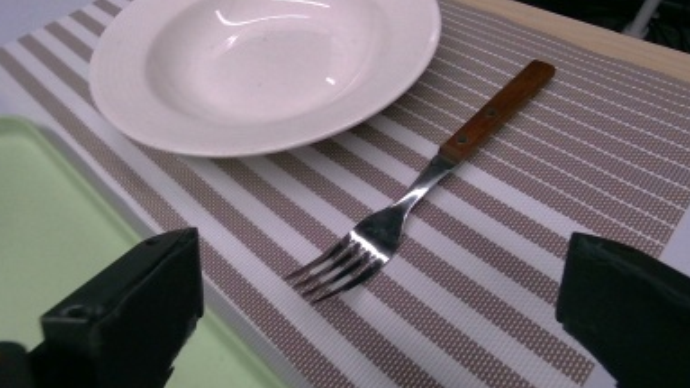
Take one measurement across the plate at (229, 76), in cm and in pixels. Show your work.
Real size ≈ 18.5 cm
Edge pixels: (90, 77), (417, 77)
Size in pixels = 417 − 90 = 327 px
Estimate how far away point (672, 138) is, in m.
0.209
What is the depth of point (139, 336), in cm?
6.5
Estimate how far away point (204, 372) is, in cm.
16.1
